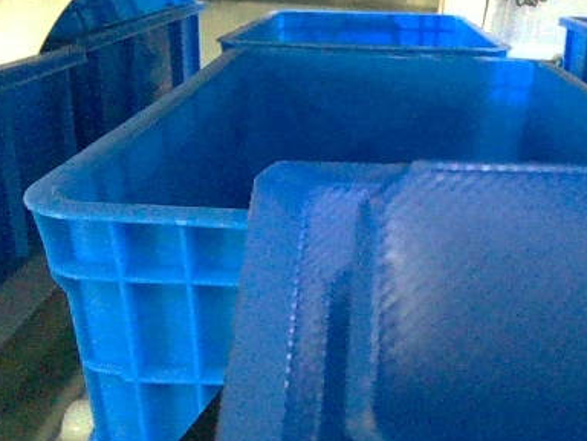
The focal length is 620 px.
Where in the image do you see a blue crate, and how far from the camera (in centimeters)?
(124, 216), 23.5 centimeters

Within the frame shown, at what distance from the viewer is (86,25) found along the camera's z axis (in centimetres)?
68.3

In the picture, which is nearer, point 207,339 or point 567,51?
point 207,339

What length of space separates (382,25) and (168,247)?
0.867m

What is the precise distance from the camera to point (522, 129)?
0.612m

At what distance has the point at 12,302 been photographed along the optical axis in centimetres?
46.6

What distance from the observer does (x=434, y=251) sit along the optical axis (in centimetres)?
7.1

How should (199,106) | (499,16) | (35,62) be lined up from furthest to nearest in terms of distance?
1. (499,16)
2. (35,62)
3. (199,106)

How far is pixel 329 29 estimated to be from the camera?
3.378ft

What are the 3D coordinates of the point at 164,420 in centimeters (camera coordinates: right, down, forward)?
(-5.6, 8.8, 28.6)

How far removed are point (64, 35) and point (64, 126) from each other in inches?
3.95

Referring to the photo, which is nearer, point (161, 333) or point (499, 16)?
point (161, 333)

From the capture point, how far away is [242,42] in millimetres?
647

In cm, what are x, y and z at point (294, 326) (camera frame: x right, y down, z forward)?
(0.0, 1.3, 7.7)

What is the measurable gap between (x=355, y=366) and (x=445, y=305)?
0.012 metres

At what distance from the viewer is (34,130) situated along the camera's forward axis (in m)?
0.559

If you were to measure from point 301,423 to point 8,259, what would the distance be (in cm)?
52.0

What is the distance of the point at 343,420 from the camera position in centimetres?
6.7
